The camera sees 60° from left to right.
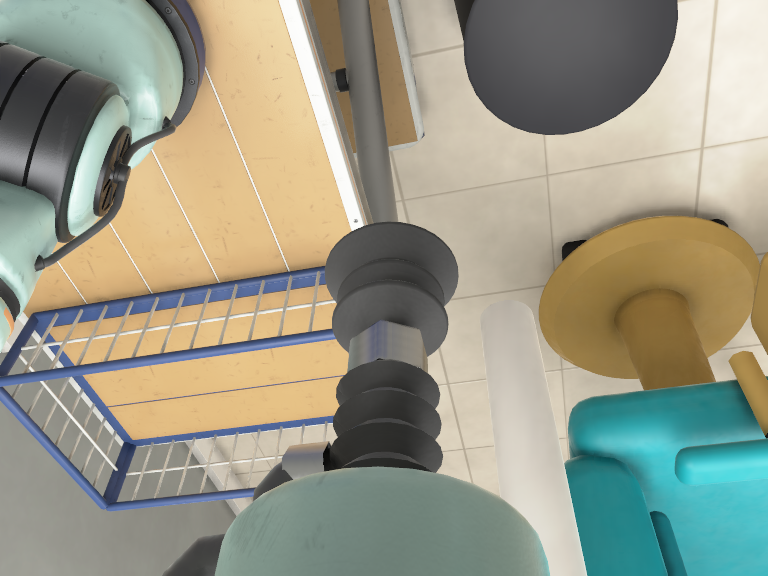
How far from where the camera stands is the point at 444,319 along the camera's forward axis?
0.113m

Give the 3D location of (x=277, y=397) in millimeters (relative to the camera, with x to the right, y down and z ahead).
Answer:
(-147, 152, 924)

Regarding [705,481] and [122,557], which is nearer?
[705,481]

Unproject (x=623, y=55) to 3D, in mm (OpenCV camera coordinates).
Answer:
(407, -395, 1134)

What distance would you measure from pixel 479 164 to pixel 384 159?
0.811 m

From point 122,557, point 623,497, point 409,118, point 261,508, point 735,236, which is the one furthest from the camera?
point 122,557

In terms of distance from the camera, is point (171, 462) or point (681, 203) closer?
point (681, 203)

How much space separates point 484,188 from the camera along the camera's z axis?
1.844 m

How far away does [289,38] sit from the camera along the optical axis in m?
0.607

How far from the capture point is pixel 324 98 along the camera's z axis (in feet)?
2.121

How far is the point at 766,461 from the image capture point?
1.122m

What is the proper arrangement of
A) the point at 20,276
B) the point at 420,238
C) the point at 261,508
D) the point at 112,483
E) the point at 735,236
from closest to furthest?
1. the point at 261,508
2. the point at 420,238
3. the point at 20,276
4. the point at 112,483
5. the point at 735,236

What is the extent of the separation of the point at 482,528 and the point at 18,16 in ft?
1.813

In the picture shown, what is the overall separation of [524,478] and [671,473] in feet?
1.556

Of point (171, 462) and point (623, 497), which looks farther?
point (171, 462)

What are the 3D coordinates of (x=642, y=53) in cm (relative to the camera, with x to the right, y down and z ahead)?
(43.8, -39.7, 113.0)

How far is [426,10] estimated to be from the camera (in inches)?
60.35

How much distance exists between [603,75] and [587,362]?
1.140 meters

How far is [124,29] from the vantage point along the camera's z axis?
1.684 ft

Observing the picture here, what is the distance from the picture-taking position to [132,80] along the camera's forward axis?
1.670 feet

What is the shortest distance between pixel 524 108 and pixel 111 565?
5.645 ft

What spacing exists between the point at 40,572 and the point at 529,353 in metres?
1.349

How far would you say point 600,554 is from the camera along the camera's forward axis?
1151 millimetres
